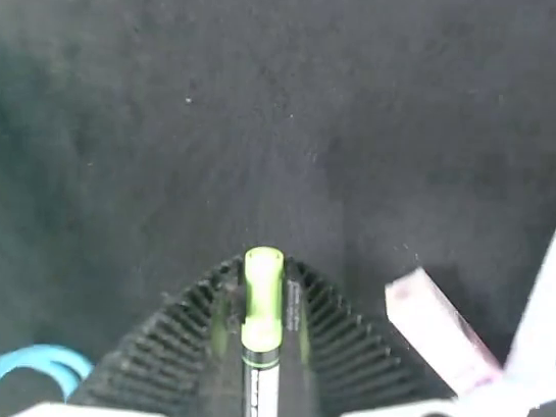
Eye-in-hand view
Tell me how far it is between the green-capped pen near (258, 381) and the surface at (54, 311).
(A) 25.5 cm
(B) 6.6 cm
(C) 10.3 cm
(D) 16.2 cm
(C) 10.3 cm
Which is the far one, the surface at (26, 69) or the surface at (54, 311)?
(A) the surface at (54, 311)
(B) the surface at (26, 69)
(A) the surface at (54, 311)
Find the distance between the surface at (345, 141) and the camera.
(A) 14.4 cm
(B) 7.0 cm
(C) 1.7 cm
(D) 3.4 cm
(A) 14.4 cm
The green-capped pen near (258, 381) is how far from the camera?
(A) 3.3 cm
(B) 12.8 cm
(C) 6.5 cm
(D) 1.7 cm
(B) 12.8 cm
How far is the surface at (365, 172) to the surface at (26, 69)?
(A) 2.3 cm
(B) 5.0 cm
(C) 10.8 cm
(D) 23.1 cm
(C) 10.8 cm
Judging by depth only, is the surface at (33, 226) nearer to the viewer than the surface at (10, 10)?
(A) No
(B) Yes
(A) No
